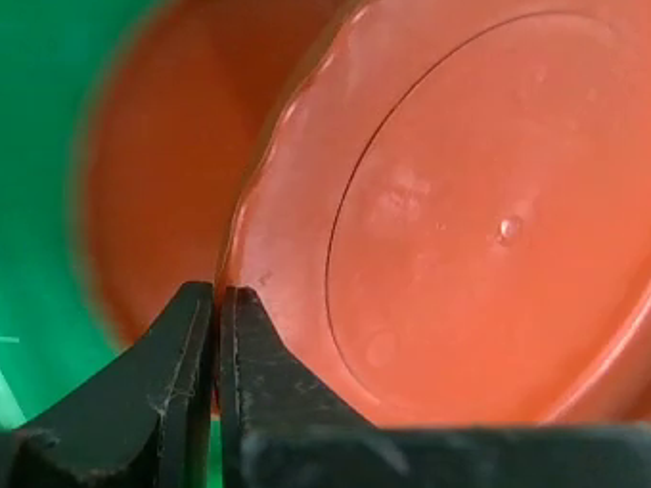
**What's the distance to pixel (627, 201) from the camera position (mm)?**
approx. 201 millimeters

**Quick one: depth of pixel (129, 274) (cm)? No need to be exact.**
approx. 25 centimeters

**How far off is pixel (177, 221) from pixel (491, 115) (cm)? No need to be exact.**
approx. 12 centimeters

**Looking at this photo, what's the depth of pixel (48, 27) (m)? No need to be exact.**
approx. 0.23 meters

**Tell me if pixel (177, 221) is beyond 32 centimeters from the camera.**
no

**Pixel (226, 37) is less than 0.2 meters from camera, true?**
no

